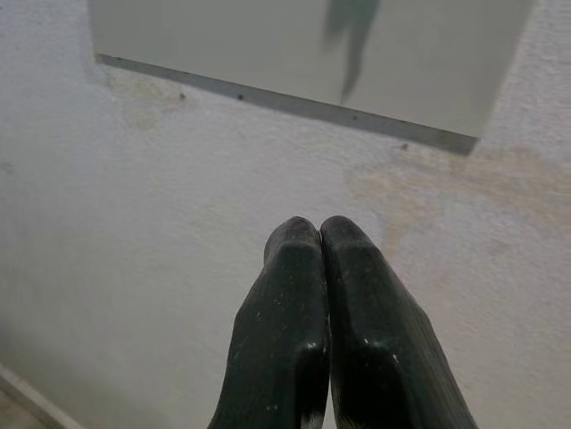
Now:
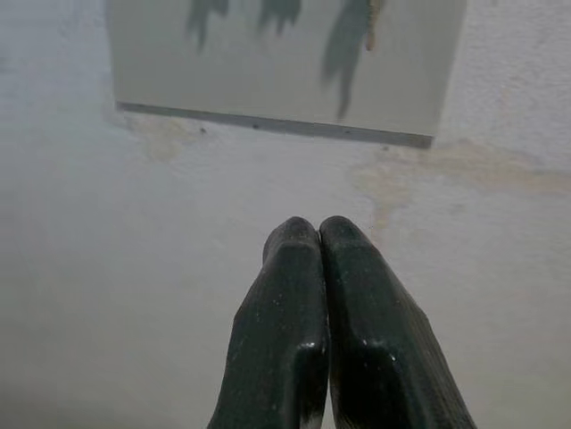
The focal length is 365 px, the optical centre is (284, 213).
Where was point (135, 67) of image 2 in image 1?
[111, 9]
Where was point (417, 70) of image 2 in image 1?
[464, 32]
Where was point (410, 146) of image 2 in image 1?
[441, 148]
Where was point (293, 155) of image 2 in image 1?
[284, 140]
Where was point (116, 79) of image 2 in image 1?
[93, 23]
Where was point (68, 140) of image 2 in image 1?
[51, 93]
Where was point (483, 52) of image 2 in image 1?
out of view
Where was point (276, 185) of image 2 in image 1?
[261, 176]
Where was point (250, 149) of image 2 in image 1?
[233, 127]
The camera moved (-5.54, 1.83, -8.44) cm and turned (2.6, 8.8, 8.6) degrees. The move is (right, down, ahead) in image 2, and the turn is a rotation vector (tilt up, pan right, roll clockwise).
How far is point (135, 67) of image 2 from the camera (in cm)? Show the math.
Same point in image 1: (111, 9)
Lens distortion: small
With the camera's turn undone = (111, 9) rotated by (-2.6, -8.8, -8.6) degrees = (11, 46)
Parallax in x = 11 − 135 = -124 px
Pixels from centre = 11 − 284 = -273 px
Depth = (focal length × move right − pixels from centre × move ahead) ÷ parallax = (365 × (-5.54) − (-273) × (-8.44)) ÷ (-124) = (-2022.1 − 2304.12) ÷ (-124) = -4326.22 ÷ (-124) = 34.9 cm
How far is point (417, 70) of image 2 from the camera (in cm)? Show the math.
Same point in image 1: (464, 32)
Lens distortion: small
With the camera's turn undone = (464, 32) rotated by (-2.6, -8.8, -8.6) degrees = (371, 42)
Parallax in x = 371 − 417 = -46 px
Pixels from centre = 371 − 284 = 87 px
Depth = (focal length × move right − pixels from centre × move ahead) ÷ parallax = (365 × (-5.54) − 87 × (-8.44)) ÷ (-46) = (-2022.1 − (-734.28)) ÷ (-46) = -1287.82 ÷ (-46) = 28.0 cm
